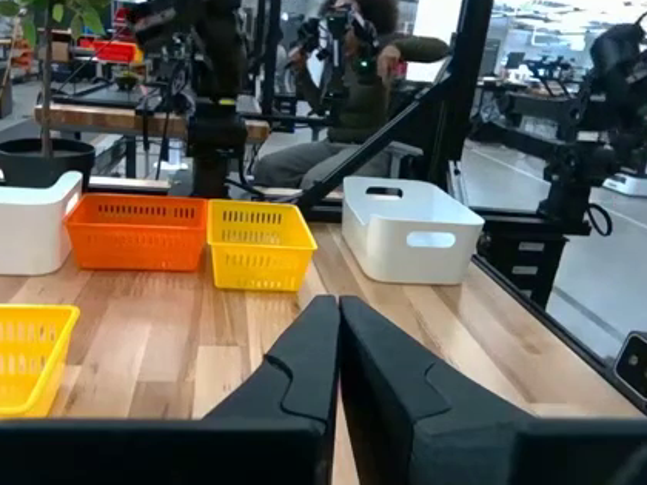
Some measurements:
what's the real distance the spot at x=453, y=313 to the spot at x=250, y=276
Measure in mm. about 227 mm
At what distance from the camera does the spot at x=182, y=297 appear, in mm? about 513 mm
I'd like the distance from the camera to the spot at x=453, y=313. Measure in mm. about 558 mm
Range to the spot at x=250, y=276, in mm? about 541 mm
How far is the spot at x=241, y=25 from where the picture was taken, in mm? about 601 mm
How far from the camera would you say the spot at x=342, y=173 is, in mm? about 783 mm
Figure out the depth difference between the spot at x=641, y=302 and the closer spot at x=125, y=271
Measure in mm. about 2331 mm
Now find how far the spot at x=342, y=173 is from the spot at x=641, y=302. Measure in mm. about 2775 mm
